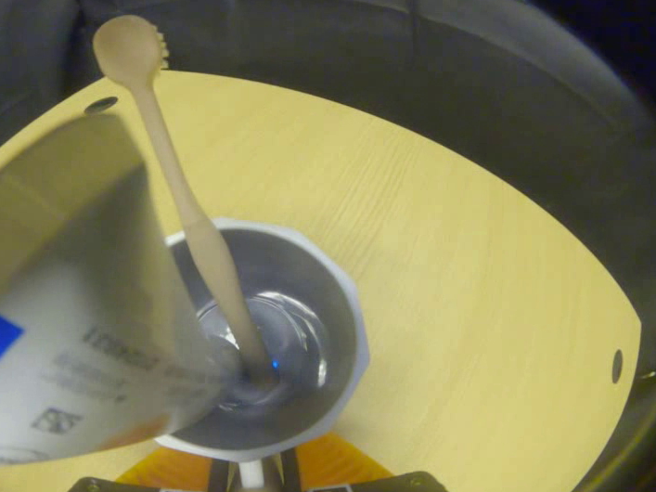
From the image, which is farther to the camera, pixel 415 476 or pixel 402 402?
pixel 402 402

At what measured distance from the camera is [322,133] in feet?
1.088

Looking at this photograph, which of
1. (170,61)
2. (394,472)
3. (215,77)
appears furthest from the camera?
(170,61)

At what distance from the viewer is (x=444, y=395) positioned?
18.4cm

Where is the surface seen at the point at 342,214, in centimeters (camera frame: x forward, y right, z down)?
(26.1, 1.4, -3.1)

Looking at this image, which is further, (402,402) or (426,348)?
(426,348)

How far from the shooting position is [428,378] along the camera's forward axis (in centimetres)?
19.0

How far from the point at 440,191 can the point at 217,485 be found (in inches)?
12.93

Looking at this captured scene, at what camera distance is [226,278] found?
3.57 inches

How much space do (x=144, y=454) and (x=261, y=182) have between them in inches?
10.67

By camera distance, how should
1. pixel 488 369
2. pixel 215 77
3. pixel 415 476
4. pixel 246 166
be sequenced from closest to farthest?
pixel 415 476, pixel 488 369, pixel 246 166, pixel 215 77

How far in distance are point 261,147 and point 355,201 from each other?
0.400 ft

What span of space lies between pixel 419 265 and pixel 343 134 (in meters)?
0.200

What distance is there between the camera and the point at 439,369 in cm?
19.6

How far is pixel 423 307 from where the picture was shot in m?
0.223

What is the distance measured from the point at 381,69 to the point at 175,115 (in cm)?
30.3

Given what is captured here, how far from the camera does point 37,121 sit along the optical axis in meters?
0.301

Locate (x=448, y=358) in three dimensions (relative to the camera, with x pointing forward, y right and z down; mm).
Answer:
(201, 98, 92)

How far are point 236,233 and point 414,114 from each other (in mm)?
422

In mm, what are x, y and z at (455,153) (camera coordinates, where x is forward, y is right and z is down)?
(365, 179, -143)

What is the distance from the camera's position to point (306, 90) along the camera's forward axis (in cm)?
45.2

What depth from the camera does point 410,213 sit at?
0.277 m
